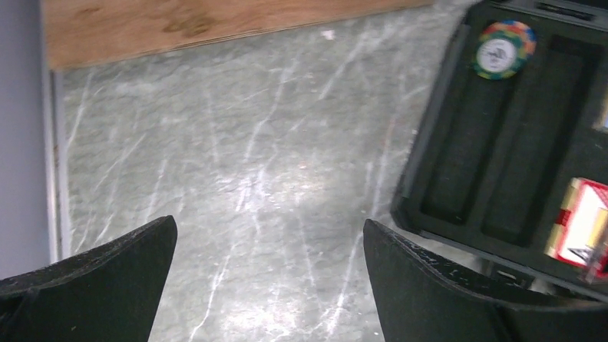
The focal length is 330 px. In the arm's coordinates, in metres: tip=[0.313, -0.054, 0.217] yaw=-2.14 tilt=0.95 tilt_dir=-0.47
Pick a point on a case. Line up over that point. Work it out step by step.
Case: at (511, 137)
Going straight down, the gripper lands at: (303, 215)
Offset right in the picture ≈ 0.177 m
Offset up in the picture ≈ 0.067 m
Picture right, in the arm's axes = (cos(yaw), sin(yaw)) = (cos(-2.14), sin(-2.14)) = (-0.539, -0.842)
Picture up, in the arm's axes = (-sin(yaw), cos(yaw)) = (0.842, -0.539)
Move = offset right × picture right + offset up × picture up = 0.177 × (-0.539, -0.842) + 0.067 × (0.842, -0.539) = (-0.039, -0.185) m
Goal = tip + move = (0.313, -0.054) + (-0.039, -0.185) = (0.274, -0.239) m
Distance to move = √((-0.039)² + (-0.185)²) = 0.189 m
Lined up already (within 0.02 m)? 0.189 ≥ 0.02, so no
